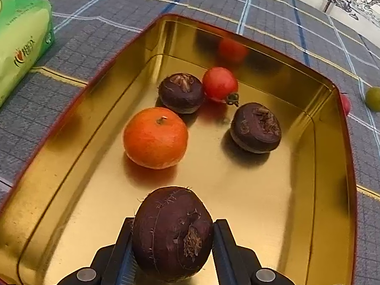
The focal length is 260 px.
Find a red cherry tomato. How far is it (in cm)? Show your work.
Pixel: (218, 83)
Endpoints: (206, 70), (228, 95)
Size in pixels = √((228 − 206)² + (95 − 70)²) = 33 px
Actual size ≈ 2.7 cm
Depth = focal length × actual size ÷ size in pixels = 260 × 2.7 ÷ 33 = 21.3 cm
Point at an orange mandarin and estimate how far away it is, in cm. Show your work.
Pixel: (156, 136)
Endpoints: (122, 138), (188, 138)
Size in pixels = 188 − 122 = 66 px
Actual size ≈ 4.1 cm
Depth = focal length × actual size ÷ size in pixels = 260 × 4.1 ÷ 66 = 16.2 cm
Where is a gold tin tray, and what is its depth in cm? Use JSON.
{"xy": [72, 142], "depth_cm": 15.0}
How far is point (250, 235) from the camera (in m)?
0.163
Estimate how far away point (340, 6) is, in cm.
56.2
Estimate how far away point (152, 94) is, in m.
0.216
